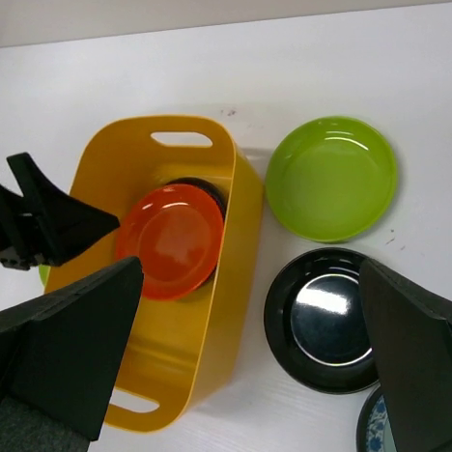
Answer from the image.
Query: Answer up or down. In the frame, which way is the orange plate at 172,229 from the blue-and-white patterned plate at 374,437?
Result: Up.
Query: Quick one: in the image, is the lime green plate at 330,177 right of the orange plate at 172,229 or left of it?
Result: Right.
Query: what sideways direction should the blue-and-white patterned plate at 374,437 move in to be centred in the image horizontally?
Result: Left.
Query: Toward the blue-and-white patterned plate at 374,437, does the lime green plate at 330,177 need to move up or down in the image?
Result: Down.
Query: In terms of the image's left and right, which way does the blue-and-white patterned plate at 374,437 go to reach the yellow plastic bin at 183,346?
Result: Left.
